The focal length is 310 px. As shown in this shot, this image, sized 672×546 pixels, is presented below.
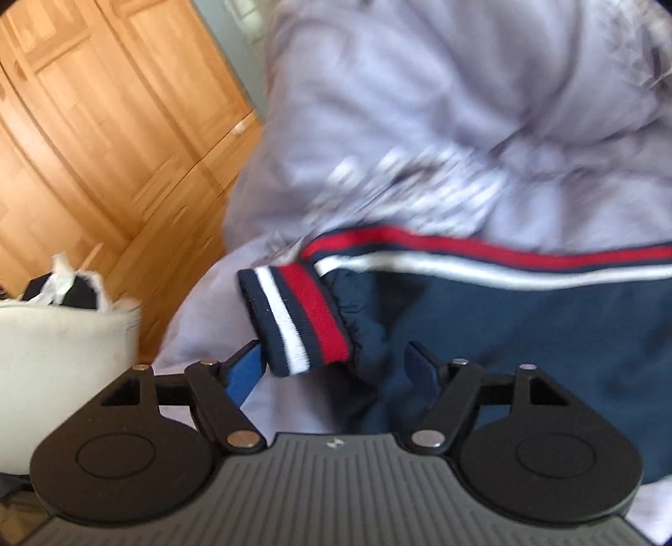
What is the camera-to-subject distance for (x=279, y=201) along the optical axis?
254mm

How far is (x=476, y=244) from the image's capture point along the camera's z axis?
242 millimetres

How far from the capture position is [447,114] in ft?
0.728

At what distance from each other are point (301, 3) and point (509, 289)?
1.004 ft

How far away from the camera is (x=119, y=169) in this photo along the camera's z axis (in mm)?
751

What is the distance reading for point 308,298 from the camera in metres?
0.211

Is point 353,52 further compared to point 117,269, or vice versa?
point 117,269

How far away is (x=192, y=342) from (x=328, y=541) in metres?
0.229

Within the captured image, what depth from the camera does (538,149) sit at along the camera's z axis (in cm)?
25.7

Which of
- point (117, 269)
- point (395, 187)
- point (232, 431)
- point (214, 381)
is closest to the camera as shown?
point (232, 431)

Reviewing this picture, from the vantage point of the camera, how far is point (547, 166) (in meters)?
0.262

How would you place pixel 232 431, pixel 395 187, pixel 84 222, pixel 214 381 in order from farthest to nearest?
1. pixel 84 222
2. pixel 395 187
3. pixel 214 381
4. pixel 232 431

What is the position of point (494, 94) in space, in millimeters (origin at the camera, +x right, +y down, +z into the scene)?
(137, -155, 216)

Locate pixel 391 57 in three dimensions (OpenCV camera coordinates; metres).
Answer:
(0.041, -0.163, 0.195)

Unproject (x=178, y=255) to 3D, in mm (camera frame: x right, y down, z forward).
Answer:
(-569, -62, 1031)

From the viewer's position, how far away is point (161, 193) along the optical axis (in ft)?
3.014

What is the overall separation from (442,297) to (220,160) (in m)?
1.119

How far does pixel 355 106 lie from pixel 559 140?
210 millimetres

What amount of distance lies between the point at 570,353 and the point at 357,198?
20.1cm

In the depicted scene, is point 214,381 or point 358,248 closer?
point 214,381

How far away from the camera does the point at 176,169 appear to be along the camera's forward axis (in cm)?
94.6

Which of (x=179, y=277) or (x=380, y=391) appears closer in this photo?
(x=380, y=391)

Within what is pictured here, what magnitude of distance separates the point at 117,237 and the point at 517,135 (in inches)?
40.36
